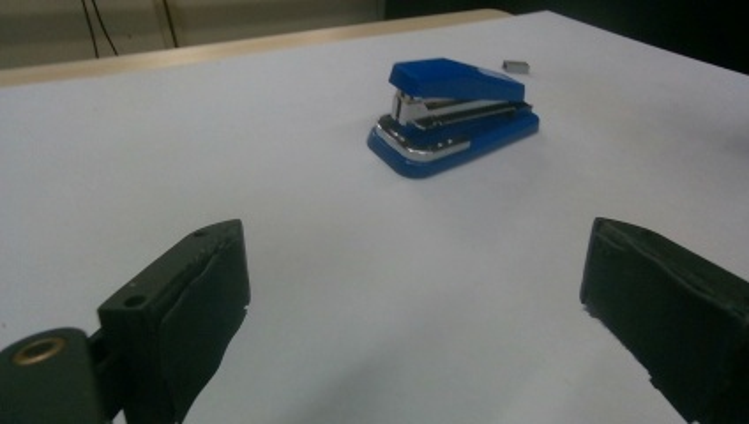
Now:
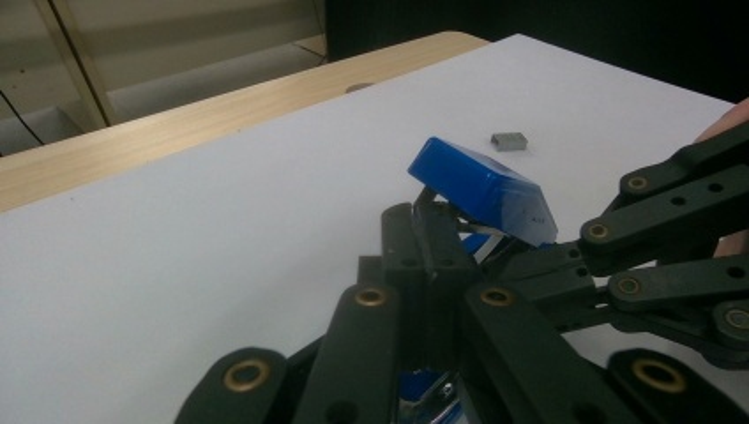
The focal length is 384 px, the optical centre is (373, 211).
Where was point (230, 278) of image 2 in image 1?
[315, 106]
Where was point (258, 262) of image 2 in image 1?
[332, 102]
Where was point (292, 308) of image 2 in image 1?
[352, 121]
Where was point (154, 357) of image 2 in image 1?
[273, 129]
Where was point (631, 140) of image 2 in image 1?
[616, 78]
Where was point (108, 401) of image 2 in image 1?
[250, 140]
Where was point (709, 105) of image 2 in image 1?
[697, 66]
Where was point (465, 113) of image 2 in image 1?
[486, 51]
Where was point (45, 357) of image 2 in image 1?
[215, 121]
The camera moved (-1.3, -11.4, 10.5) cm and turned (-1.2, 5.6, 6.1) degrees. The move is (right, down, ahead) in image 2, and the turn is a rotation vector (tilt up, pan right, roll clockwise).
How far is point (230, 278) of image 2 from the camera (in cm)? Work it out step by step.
Same point in image 1: (315, 106)
Lens distortion: small
Corrected for the turn = (315, 106) rotated by (1.2, -5.6, -6.1) degrees = (264, 104)
Parallax in y = 104 - 278 = -174 px
Pixels from centre = 104 - 211 = -107 px
Depth = (focal length × move down - pixels from centre × move ahead) / parallax = (384 × (-11.4) - (-107) × 10.5) / (-174) = (-4377.6 - (-1123.5)) / (-174) = -3254.1 / (-174) = 18.7 cm
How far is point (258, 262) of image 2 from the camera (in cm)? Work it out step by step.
Same point in image 1: (332, 102)
Lens distortion: small
Corrected for the turn = (332, 102) rotated by (1.2, -5.6, -6.1) degrees = (281, 98)
Parallax in y = 98 - 262 = -164 px
Pixels from centre = 98 - 211 = -113 px
Depth = (focal length × move down - pixels from centre × move ahead) / parallax = (384 × (-11.4) - (-113) × 10.5) / (-164) = (-4377.6 - (-1186.5)) / (-164) = -3191.1 / (-164) = 19.5 cm
